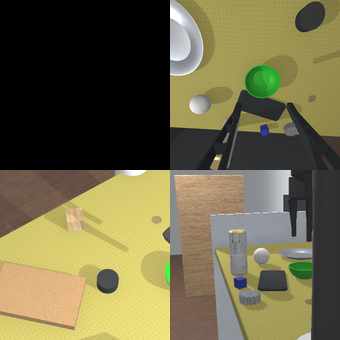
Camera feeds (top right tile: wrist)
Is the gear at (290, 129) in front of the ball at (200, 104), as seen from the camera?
No

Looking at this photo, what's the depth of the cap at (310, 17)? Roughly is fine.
Approx. 19 centimeters

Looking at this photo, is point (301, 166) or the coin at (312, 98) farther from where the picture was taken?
Point (301, 166)

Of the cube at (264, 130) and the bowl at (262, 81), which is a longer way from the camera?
The cube

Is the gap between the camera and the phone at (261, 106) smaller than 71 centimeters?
Yes

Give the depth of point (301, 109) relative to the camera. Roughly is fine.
Approx. 31 centimeters

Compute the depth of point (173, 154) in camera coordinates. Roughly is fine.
Approx. 53 centimeters

